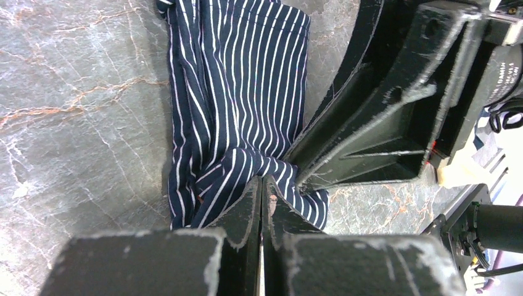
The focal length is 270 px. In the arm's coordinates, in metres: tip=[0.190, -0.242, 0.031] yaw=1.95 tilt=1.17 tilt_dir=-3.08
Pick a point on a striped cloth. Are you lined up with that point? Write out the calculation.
Striped cloth: pixel (237, 55)
Going straight down, the gripper lands at: (238, 184)
Offset right in the picture ~ -0.009 m
Offset up in the picture ~ 0.080 m
Picture right, in the arm's axes = (cos(yaw), sin(yaw)) = (cos(1.95), sin(1.95)) = (-0.370, 0.929)
Picture up, in the arm's axes = (-sin(yaw), cos(yaw)) = (-0.929, -0.370)
Move = offset right * picture right + offset up * picture up = -0.009 * (-0.370, 0.929) + 0.080 * (-0.929, -0.370) = (-0.071, -0.038) m
Goal = tip + move = (0.190, -0.242) + (-0.071, -0.038) = (0.119, -0.280) m
Distance to move = sqrt((-0.071)**2 + (-0.038)**2) = 0.081 m
Lined up (within 0.02 m)? 0.081 >= 0.02, so no
